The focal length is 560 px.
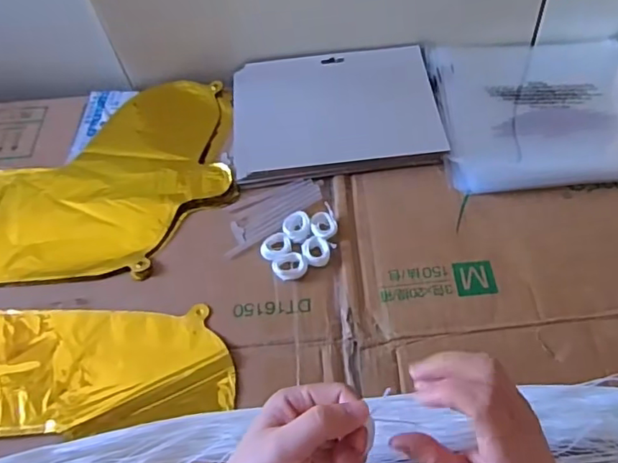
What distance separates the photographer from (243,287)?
19.03 inches

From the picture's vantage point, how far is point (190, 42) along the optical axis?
67.3 cm

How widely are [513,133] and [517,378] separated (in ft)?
0.82

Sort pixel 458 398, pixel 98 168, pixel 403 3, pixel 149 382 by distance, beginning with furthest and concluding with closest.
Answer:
pixel 403 3, pixel 98 168, pixel 149 382, pixel 458 398

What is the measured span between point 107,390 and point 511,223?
36.4 cm

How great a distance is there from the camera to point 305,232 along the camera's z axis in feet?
1.64

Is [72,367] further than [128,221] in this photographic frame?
No

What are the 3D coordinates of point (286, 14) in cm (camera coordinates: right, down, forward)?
(-2.4, -25.4, 68.3)

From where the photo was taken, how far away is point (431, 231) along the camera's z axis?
0.50 metres

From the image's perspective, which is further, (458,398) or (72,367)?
(72,367)

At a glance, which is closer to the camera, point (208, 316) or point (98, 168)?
point (208, 316)

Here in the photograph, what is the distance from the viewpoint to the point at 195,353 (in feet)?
1.47

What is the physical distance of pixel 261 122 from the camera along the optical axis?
59.1 cm

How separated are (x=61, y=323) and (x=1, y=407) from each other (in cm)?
7.3

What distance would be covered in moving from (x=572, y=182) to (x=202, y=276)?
1.150 ft

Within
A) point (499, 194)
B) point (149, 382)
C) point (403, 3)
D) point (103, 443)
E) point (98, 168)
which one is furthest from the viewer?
point (403, 3)

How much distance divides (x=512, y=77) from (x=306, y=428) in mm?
472

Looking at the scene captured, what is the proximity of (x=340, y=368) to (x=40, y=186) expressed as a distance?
1.146ft

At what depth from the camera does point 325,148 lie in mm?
564

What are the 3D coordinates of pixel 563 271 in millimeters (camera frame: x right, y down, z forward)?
(217, 34, 456)

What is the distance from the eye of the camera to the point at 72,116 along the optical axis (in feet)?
2.09

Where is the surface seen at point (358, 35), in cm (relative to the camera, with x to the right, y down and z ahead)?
(6.2, -23.6, 69.1)

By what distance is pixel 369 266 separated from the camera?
48.0 centimetres
